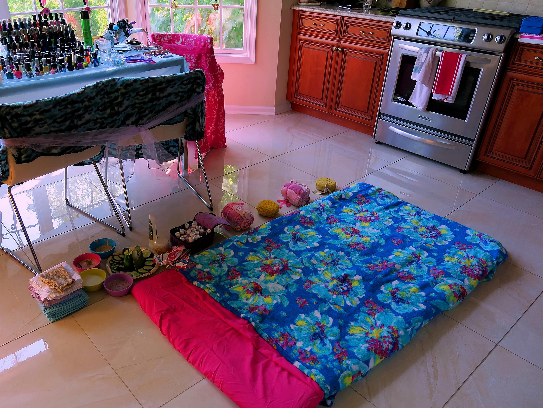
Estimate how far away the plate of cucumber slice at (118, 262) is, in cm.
214.1
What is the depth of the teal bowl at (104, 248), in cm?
230.9
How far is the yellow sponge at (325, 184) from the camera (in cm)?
286.3
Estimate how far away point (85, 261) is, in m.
2.209
